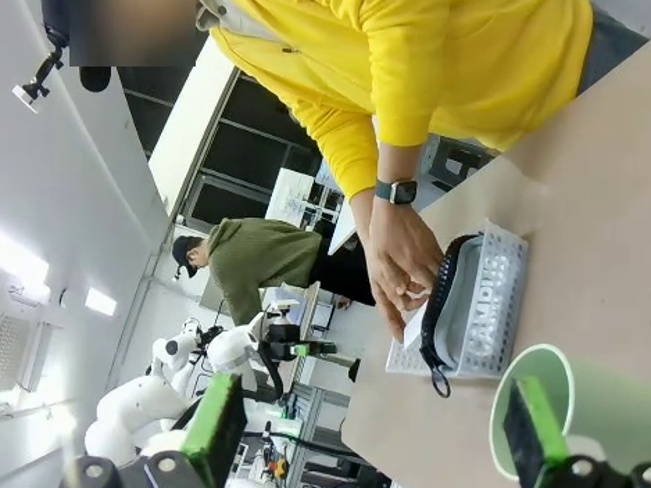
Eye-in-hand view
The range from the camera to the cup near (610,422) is 9.6 inches.
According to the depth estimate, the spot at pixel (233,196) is 219.0 inches from the camera.
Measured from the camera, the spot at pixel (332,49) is 28.4 inches away.
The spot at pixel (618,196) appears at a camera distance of 20.3 inches.
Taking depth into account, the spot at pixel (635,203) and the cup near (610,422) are 12.8 inches apart.
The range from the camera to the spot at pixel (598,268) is 21.0 inches.
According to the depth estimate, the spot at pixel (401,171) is 27.5 inches from the camera.
